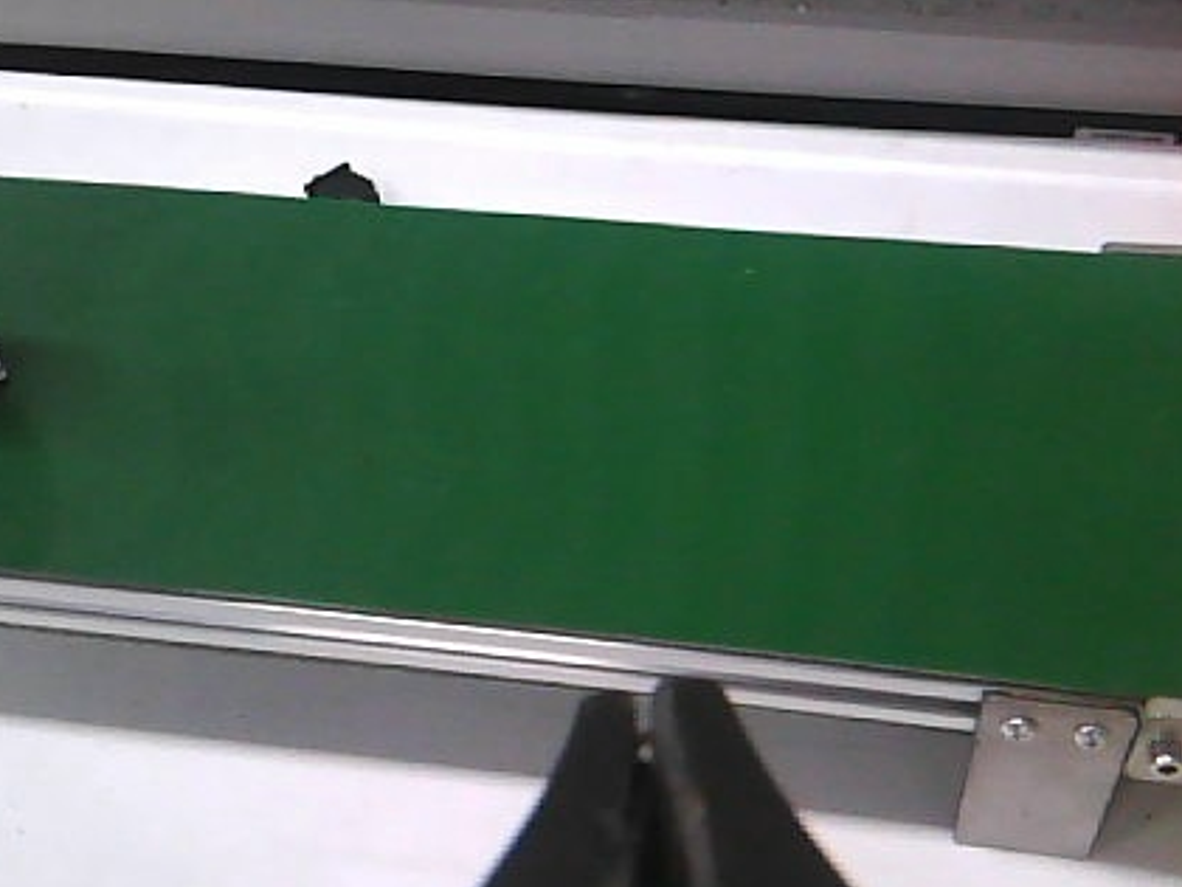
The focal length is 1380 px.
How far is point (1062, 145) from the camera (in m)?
0.54
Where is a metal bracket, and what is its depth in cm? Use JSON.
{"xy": [1045, 764], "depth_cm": 31.4}
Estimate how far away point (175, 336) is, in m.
0.39
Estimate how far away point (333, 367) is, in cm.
37.7
